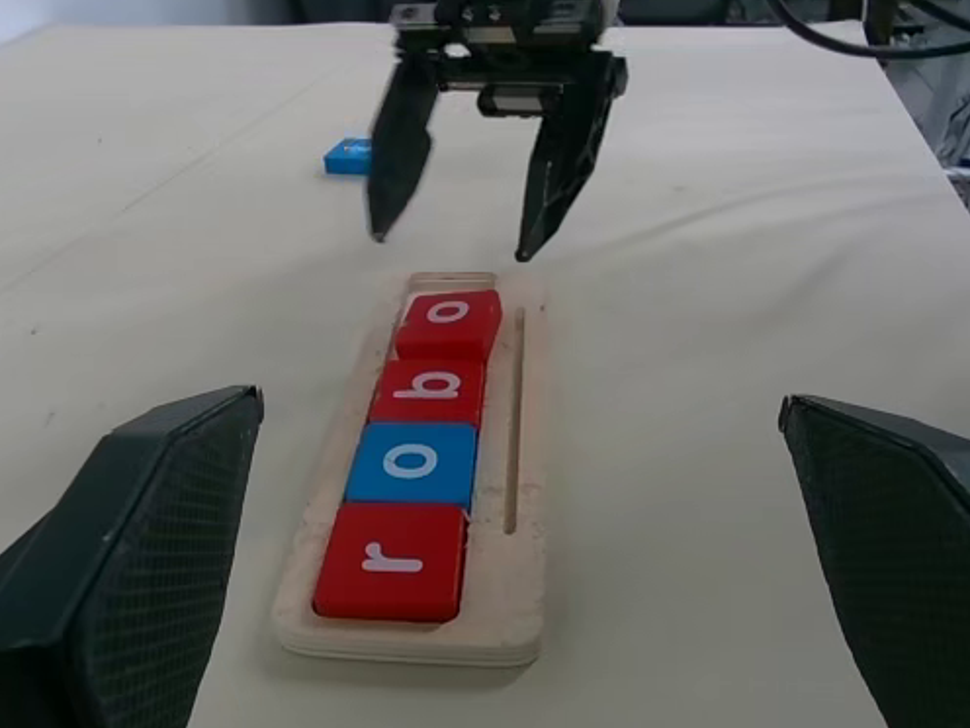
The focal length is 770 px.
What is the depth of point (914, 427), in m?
0.08
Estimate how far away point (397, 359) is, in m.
0.26
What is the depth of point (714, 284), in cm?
31.5
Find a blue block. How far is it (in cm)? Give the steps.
Position in the image: (411, 462)
Edges: (354, 460), (473, 466)
Size in pixels = sqrt((473 - 354)^2 + (466 - 460)^2) = 119 px
Physical size ≈ 3.3 cm
Distance from the camera = focal length * physical size / size in pixels = 770 * 3.3 / 119 = 21.4 cm
